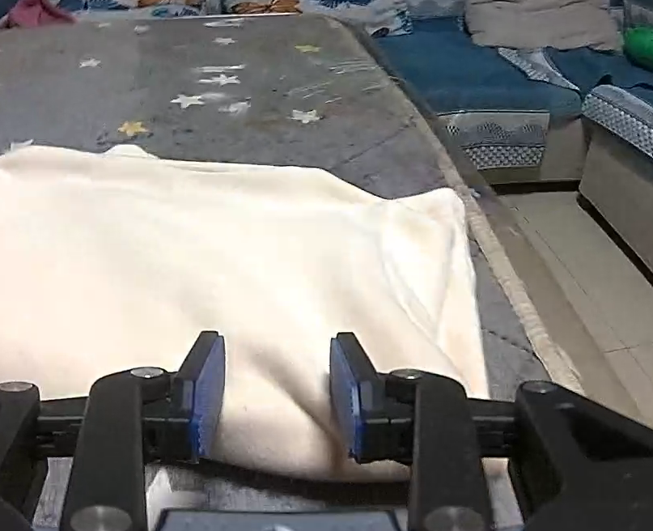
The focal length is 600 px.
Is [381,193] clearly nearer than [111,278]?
No

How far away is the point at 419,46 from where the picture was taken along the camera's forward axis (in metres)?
1.81

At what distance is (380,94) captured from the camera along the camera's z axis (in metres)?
0.45

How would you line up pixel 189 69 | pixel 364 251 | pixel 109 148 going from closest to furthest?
1. pixel 364 251
2. pixel 109 148
3. pixel 189 69

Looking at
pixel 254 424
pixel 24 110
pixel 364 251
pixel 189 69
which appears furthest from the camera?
pixel 189 69

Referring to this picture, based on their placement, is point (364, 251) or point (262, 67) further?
point (262, 67)

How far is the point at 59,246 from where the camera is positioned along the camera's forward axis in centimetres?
22.6

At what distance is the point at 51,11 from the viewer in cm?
148.4

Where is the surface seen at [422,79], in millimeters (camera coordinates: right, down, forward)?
(264, -492, 1546)

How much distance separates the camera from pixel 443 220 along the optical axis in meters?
0.27

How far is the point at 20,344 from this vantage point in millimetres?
179

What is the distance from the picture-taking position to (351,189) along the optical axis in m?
0.27

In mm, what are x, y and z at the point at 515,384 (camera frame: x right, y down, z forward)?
(70, 45, 212)

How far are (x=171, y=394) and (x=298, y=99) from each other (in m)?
0.37

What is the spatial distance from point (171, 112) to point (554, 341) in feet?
0.98

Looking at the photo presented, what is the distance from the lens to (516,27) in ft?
6.19

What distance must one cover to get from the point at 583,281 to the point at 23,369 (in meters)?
1.43

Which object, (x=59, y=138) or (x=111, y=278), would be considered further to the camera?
(x=59, y=138)

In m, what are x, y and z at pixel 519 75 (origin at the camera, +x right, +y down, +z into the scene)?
(0.565, -0.531, 1.606)

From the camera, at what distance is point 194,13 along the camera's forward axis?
171.6cm

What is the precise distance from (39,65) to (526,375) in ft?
1.61

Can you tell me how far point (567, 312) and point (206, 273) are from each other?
0.506 ft

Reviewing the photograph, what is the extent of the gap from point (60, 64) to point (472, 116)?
122.8cm
